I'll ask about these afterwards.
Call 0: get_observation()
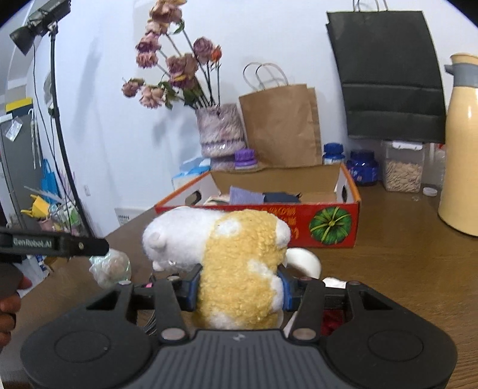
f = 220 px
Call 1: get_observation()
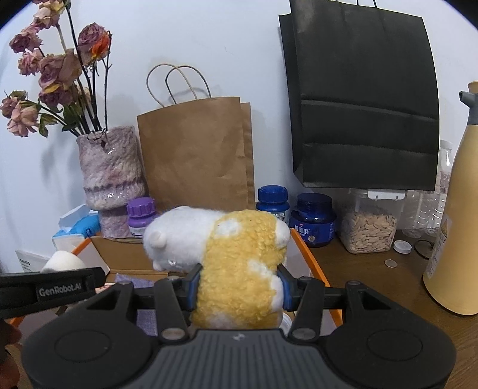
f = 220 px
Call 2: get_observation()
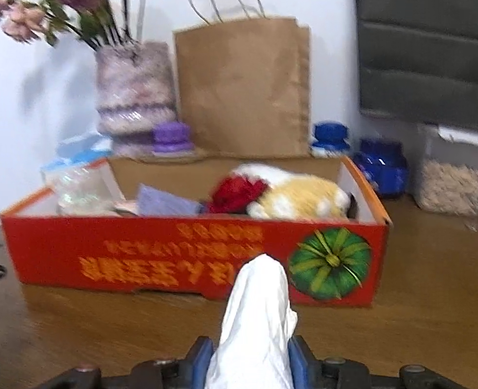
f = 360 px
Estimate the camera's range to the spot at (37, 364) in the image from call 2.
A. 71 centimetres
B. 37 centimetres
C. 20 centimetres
C.
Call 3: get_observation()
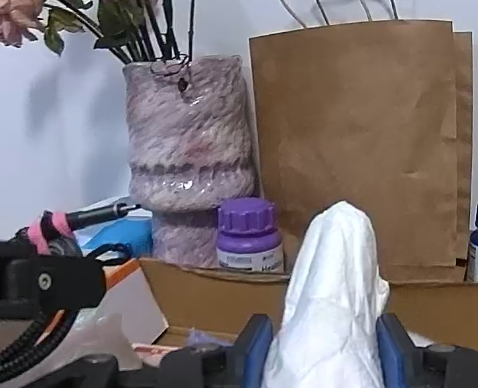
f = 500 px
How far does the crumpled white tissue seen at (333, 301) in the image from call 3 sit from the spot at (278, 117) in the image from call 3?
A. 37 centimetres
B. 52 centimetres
A.
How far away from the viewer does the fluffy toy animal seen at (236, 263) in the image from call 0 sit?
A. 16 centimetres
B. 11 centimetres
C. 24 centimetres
B.
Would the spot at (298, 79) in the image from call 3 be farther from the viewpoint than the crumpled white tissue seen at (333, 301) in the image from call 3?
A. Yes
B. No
A.
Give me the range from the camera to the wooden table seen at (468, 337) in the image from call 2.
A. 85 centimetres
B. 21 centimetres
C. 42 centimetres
B.
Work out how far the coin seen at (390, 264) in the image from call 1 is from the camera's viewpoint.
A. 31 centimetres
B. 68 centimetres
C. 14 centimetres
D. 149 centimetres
A.
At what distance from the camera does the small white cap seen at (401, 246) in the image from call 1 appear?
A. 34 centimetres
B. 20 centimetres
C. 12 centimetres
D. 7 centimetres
A.
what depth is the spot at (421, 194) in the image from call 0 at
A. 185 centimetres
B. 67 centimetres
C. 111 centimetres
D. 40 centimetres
D.
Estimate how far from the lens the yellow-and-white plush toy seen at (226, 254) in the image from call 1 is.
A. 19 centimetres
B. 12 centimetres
B.
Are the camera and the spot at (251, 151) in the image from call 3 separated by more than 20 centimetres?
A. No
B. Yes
B.
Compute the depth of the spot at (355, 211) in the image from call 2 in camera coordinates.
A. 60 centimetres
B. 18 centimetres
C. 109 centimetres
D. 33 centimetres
D.
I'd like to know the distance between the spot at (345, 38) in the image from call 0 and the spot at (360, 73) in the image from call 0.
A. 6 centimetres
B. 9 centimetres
B.
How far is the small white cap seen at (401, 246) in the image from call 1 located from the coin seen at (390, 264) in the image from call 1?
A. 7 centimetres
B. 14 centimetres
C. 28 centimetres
A.
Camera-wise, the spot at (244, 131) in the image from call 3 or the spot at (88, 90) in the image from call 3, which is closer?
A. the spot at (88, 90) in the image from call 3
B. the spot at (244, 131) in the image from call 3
B.
